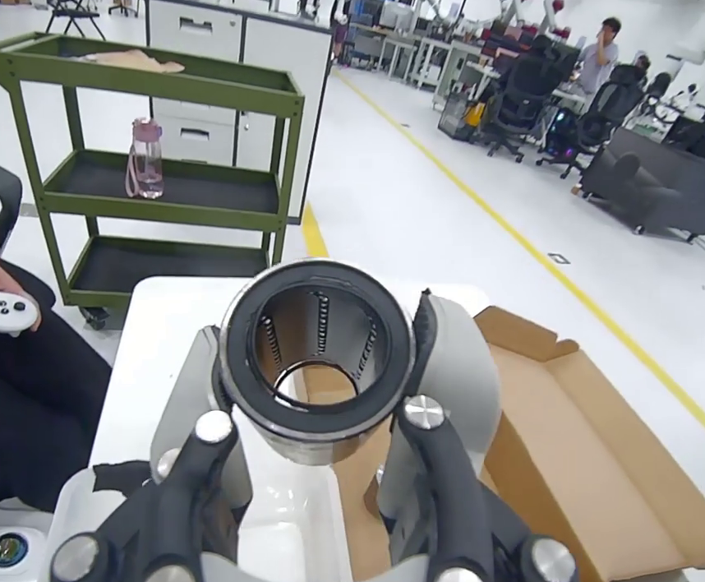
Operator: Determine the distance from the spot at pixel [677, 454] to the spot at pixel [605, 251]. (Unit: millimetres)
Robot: Around 1646 mm
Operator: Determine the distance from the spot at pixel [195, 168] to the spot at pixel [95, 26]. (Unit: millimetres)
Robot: Around 3773 mm
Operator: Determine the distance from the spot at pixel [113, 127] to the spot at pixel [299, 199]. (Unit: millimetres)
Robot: Around 1465 mm
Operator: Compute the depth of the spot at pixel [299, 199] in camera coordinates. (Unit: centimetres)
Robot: Around 211.1 cm
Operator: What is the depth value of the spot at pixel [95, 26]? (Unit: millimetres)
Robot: Around 3723 mm
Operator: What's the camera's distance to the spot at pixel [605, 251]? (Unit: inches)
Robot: Around 103.4 in
